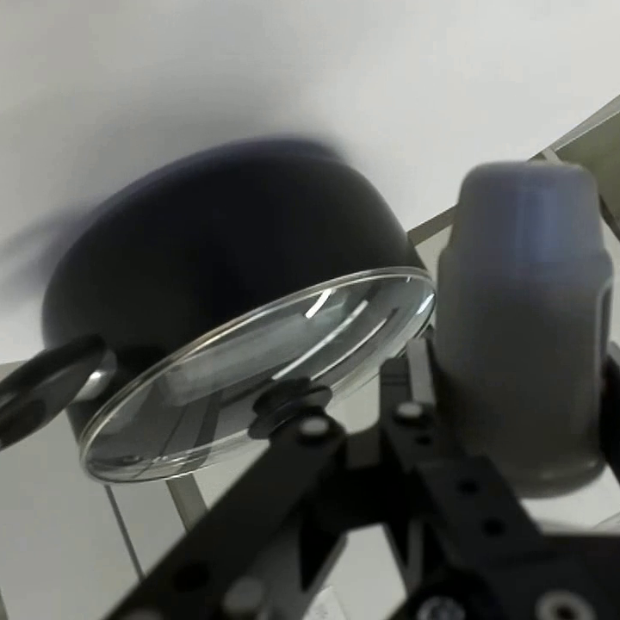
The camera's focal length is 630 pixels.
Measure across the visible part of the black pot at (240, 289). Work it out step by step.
Real size ≈ 18.6 cm
Opposite edges: (101, 210), (233, 452)
Apparent size = √((233 − 101)² + (452 − 210)²) = 276 px
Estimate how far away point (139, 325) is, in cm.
32.0
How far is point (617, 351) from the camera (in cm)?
15.8
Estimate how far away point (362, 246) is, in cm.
35.6
